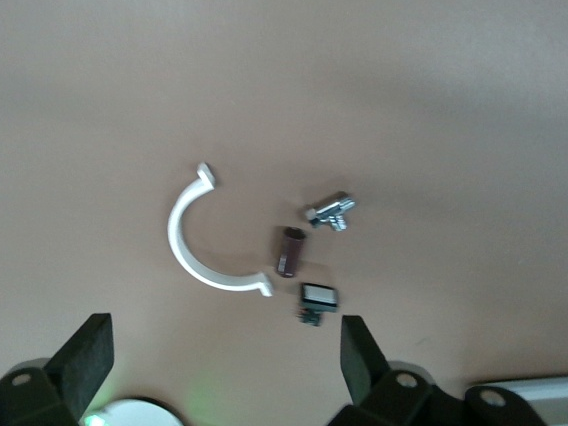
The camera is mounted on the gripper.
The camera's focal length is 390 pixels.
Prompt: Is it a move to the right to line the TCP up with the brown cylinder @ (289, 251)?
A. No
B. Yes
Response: B

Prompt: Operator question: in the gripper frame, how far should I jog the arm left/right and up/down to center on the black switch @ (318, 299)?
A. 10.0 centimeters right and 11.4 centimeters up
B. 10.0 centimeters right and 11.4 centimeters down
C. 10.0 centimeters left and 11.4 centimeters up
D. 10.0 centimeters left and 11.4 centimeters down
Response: B

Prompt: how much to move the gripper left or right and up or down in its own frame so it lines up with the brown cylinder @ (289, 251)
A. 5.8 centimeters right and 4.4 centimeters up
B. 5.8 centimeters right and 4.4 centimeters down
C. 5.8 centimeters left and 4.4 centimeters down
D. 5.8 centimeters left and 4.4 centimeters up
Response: B

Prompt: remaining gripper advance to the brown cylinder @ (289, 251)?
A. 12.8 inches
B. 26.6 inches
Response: A

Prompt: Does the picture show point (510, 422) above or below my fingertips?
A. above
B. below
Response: B

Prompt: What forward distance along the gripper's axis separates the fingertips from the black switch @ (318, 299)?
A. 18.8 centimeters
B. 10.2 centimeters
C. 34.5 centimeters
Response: C

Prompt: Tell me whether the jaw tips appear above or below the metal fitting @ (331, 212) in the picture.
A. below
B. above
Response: A

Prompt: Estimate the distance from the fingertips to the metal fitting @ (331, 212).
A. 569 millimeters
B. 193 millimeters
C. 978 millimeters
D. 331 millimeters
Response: D

